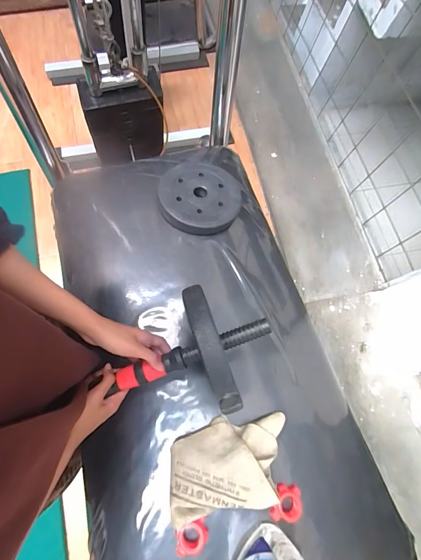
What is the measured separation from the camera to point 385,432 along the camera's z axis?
45.60 inches

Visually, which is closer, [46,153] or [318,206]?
[46,153]

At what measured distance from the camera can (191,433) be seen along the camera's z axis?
0.498 m

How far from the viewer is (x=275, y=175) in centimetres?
148.2

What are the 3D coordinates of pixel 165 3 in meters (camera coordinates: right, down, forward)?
(-0.256, -1.563, 1.583)

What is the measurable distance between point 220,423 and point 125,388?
153mm

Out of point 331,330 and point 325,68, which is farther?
point 325,68

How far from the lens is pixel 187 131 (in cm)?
136.4

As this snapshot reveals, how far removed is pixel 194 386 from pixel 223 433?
0.076m

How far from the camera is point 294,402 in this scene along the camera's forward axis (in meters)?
0.569

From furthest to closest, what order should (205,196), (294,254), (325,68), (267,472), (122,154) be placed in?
1. (325,68)
2. (294,254)
3. (122,154)
4. (205,196)
5. (267,472)

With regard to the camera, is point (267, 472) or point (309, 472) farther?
point (309, 472)

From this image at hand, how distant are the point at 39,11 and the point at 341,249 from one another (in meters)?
1.908

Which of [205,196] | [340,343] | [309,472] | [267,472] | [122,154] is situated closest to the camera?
[267,472]

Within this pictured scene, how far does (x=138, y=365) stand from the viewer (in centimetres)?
47.9

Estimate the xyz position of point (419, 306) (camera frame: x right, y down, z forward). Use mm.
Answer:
(697, 70, 1204)

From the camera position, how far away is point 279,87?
148.2 cm

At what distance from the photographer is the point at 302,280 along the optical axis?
1.312 meters

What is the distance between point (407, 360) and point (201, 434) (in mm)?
993

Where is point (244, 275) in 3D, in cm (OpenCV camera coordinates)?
(5.6, -1.6, 59.9)

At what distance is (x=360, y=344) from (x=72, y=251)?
39.89 inches

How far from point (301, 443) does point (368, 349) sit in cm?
78.2

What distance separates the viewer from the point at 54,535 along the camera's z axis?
3.524ft
